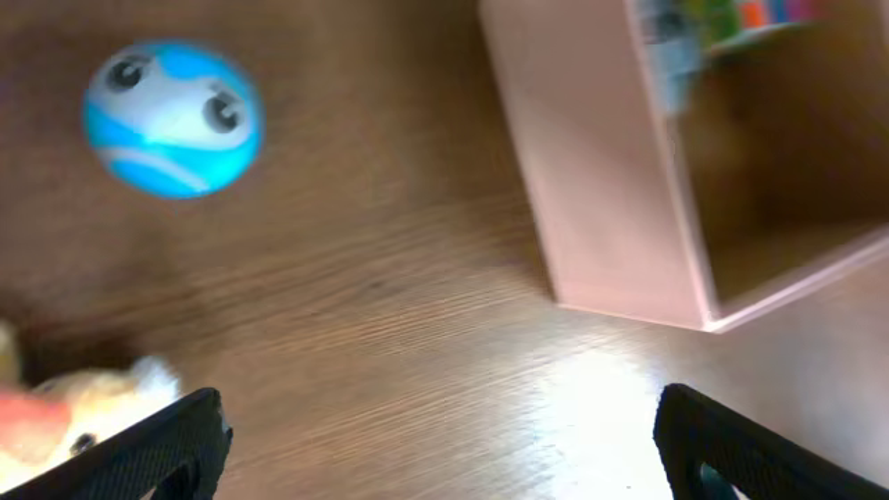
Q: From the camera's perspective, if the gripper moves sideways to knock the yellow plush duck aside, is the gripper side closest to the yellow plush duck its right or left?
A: left
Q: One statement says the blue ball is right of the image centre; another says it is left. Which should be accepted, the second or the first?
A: the second
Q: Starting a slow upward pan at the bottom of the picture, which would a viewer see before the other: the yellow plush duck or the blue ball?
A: the yellow plush duck
